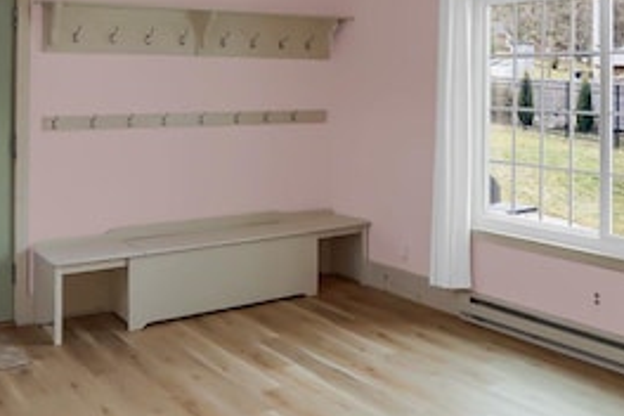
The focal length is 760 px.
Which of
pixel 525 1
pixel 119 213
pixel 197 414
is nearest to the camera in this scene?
pixel 197 414

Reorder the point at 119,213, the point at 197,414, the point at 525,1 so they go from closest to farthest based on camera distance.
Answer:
the point at 197,414
the point at 525,1
the point at 119,213

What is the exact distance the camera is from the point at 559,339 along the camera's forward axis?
163 inches

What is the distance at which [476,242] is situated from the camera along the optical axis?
464 centimetres

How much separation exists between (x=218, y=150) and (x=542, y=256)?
91.3 inches

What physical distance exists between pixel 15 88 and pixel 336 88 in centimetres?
225

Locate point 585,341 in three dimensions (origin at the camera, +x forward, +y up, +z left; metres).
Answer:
(4.01, -0.68, -1.43)

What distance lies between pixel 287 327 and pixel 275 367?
62cm

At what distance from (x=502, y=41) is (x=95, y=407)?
2909mm

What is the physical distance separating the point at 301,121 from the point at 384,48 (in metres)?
0.87

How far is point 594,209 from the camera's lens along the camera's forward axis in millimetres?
4013

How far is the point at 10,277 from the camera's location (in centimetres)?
472

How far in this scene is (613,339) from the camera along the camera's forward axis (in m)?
3.88

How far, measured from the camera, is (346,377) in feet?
12.9

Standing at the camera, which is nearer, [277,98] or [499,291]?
[499,291]

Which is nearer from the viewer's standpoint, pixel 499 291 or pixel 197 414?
pixel 197 414

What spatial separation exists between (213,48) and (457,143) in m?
1.81

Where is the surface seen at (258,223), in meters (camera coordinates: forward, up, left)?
(5.43, -0.09, 0.36)

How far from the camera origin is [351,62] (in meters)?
5.56

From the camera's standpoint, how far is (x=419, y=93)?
4.96 metres

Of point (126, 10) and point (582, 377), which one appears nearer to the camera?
point (582, 377)

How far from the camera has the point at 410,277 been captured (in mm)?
5180

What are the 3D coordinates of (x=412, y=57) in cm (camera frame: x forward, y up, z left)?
(499, 101, -68)
